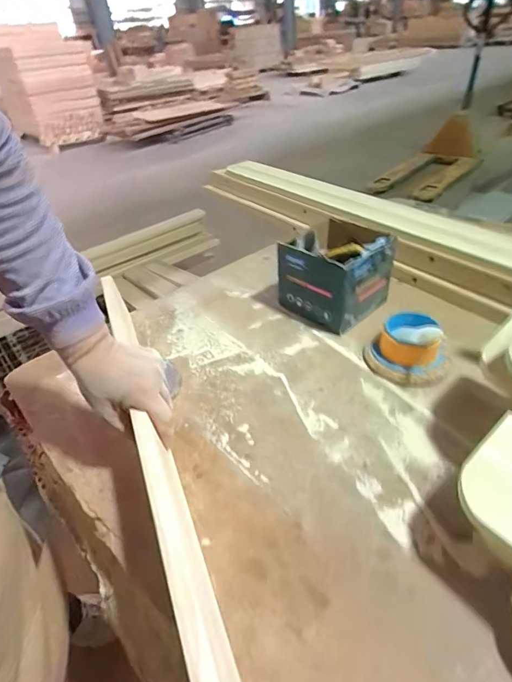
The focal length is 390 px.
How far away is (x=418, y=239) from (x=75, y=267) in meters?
0.55

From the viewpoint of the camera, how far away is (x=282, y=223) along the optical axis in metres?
0.93

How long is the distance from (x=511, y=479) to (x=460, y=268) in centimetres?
41.1

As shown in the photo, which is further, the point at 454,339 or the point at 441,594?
the point at 454,339

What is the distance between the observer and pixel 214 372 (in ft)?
1.83

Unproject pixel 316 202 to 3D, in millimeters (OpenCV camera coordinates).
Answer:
(129, -295, 841)

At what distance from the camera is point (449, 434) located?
0.45 meters

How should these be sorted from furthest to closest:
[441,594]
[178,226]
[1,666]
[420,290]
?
[178,226] > [420,290] > [1,666] > [441,594]

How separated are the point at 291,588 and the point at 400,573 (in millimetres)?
95

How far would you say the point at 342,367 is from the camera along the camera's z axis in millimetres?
546

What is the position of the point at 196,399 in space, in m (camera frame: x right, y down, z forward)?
(-0.079, 0.077, 0.524)

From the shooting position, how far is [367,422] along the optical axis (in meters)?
0.47

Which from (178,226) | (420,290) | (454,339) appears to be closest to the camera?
(454,339)

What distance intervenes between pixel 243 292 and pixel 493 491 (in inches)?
19.89

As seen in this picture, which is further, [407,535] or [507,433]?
[407,535]

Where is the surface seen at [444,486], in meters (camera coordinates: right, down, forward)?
(0.192, 0.148, 0.402)

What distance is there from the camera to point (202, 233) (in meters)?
2.34

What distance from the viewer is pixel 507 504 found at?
300 mm

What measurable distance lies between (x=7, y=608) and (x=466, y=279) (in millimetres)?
702

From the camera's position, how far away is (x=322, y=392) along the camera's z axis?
1.697 ft

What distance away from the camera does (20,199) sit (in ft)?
1.02

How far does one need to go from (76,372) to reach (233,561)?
229mm

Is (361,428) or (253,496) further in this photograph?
(361,428)
